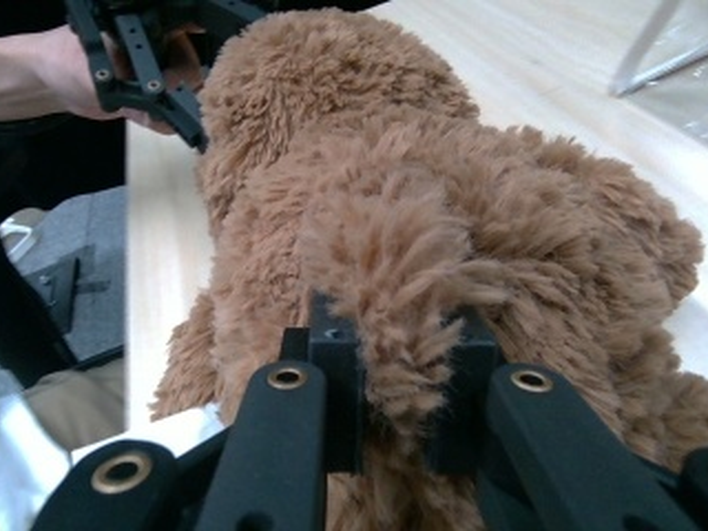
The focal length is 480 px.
I'd like to know the distance between the bear at pixel <441, 222> and the surface at <138, 509>. In cm, please. Say it as you would aloud.
Seven centimetres.
Depth comparison between the bear at pixel <441, 222> and the surface at <366, 32>: which is farther?
The surface at <366, 32>.
Which of these two is further from the camera: the surface at <370, 448>, the surface at <54, 264>?
The surface at <54, 264>.
From where the camera stands, is the surface at <383, 443> or the surface at <89, 169> closer?
The surface at <383, 443>.
What's the camera depth reading for the surface at <138, 509> (cm)? Say it as you would aloud.
Five centimetres.
Range to the surface at <443, 102> (cm)? Say it as you would aloud.
Nineteen centimetres.
